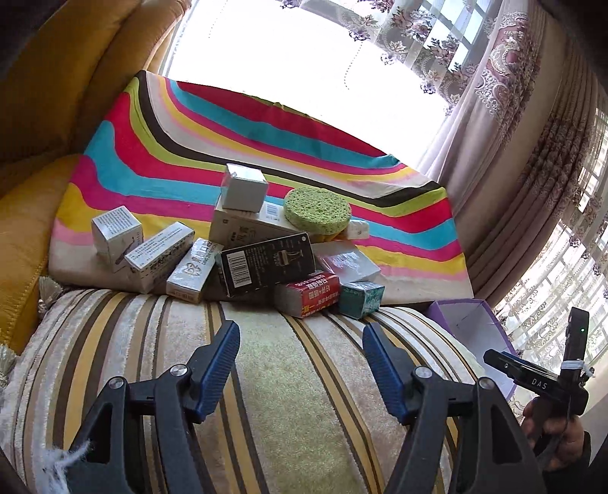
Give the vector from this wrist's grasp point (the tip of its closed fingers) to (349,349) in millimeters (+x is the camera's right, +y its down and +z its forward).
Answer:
(39, 33, 41)

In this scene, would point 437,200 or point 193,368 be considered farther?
point 437,200

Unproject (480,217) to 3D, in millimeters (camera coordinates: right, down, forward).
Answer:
(865, -218, 861)

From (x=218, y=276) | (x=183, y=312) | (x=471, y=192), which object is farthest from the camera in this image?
(x=471, y=192)

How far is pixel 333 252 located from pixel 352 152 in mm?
624

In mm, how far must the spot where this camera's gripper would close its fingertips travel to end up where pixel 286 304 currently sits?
78

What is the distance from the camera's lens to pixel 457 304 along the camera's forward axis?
42.0 cm

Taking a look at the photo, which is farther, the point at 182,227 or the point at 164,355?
the point at 182,227

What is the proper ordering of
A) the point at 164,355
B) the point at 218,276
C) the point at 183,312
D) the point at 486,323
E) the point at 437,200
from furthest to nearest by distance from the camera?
the point at 437,200 → the point at 486,323 → the point at 218,276 → the point at 183,312 → the point at 164,355

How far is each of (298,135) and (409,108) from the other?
469 mm

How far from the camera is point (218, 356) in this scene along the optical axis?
3.31 inches

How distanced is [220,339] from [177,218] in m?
0.226

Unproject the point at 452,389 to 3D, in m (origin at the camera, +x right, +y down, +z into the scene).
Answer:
(0.055, 0.045, 0.062)

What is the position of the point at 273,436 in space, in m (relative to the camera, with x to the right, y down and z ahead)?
(-0.014, 0.088, 0.096)

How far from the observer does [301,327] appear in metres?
0.188

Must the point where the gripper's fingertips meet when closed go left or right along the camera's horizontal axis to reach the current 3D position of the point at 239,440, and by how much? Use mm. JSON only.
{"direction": "left", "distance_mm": 29}

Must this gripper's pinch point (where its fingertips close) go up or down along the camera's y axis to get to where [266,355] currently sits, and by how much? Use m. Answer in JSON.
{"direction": "down", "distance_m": 0.026}

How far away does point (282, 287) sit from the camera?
0.208 meters

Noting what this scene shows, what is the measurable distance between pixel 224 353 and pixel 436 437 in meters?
0.084

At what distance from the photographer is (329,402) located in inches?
4.85

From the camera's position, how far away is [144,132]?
1.004ft

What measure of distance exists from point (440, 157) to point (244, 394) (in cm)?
83.1

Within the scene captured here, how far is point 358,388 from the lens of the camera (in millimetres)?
137

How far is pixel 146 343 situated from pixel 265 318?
98mm

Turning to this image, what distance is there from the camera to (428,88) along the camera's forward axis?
0.618 metres

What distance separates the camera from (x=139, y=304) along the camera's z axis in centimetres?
15.1

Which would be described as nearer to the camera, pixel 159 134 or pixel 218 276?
pixel 218 276
